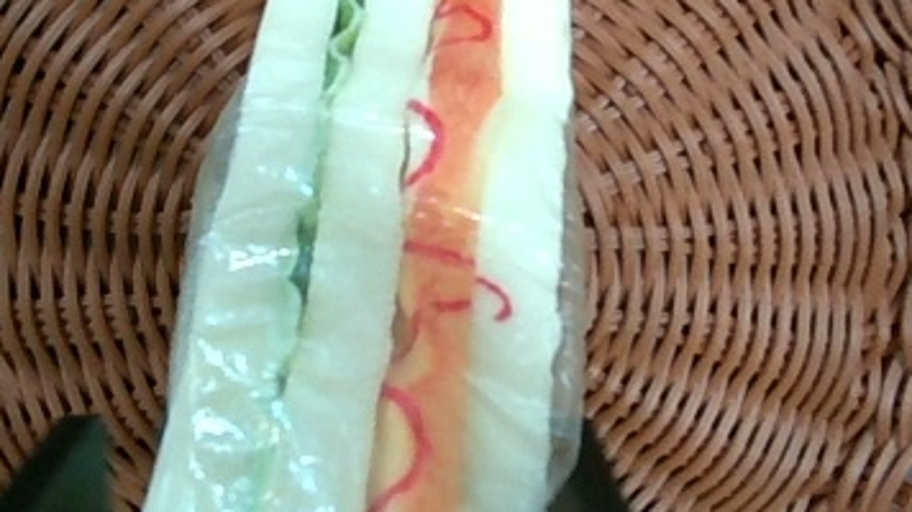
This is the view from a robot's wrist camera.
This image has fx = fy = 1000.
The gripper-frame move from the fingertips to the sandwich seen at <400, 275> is 1.1 centimeters to the right, 3.7 centimeters up and 2.1 centimeters back.
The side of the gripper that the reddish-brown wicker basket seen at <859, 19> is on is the right.
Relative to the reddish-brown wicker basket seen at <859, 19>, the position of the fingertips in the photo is lower.
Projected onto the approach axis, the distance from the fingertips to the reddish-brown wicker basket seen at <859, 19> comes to 6.0 centimeters.
